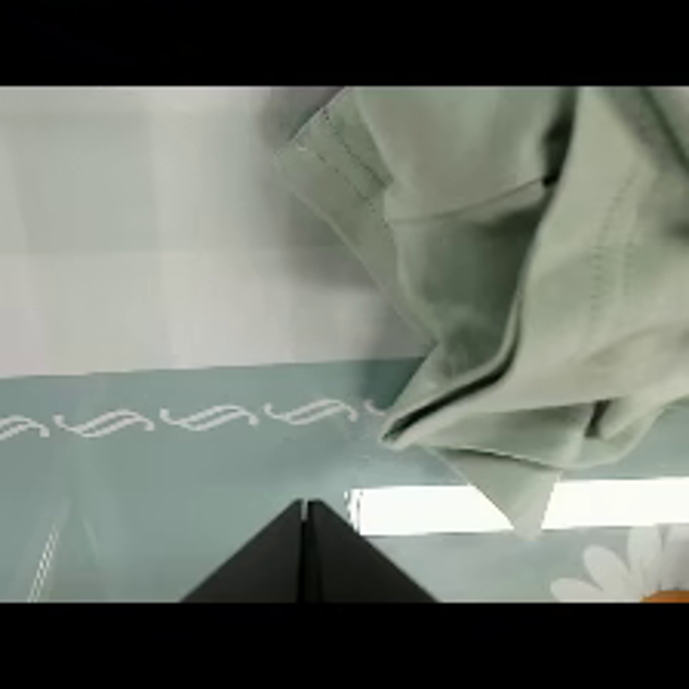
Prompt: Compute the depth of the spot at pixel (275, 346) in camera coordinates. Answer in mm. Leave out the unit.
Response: 255

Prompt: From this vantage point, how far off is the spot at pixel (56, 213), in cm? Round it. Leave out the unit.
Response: 22

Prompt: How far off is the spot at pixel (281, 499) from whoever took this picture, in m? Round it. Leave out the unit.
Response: 0.29

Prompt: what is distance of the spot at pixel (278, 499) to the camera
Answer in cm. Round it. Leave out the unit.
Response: 29

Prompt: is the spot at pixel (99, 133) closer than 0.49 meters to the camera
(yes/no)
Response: yes

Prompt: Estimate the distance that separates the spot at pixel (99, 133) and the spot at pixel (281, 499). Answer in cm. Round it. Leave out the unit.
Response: 15

